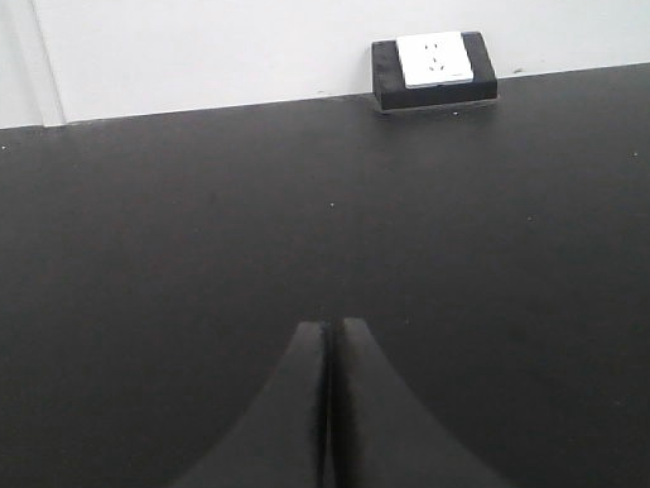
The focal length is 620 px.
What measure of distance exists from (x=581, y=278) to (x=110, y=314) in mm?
318

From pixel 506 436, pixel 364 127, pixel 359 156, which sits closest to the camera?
pixel 506 436

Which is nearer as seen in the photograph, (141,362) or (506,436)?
(506,436)

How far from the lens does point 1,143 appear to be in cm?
79.0

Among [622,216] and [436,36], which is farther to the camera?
[436,36]

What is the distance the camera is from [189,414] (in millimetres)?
339

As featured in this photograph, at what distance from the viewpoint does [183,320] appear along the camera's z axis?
0.41 meters

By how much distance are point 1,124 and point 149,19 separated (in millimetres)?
255

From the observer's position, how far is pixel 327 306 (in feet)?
1.36

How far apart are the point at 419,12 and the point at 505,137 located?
255mm

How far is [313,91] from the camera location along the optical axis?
85.6 cm

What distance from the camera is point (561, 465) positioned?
0.29 m

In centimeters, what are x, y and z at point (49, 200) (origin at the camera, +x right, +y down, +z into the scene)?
(-27.1, -4.3, 61.5)

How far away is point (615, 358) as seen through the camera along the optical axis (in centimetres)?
34.7

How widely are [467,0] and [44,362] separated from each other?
677 millimetres

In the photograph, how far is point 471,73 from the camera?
2.540ft

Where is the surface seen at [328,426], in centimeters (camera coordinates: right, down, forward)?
(0.1, 3.0, 10.4)

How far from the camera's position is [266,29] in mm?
811

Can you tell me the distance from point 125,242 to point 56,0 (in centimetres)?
43.6

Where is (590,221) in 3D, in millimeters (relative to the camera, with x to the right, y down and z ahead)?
(206, -17, 482)

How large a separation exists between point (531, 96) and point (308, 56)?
0.978ft

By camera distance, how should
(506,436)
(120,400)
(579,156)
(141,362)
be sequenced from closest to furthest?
(506,436) < (120,400) < (141,362) < (579,156)

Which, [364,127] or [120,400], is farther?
[364,127]
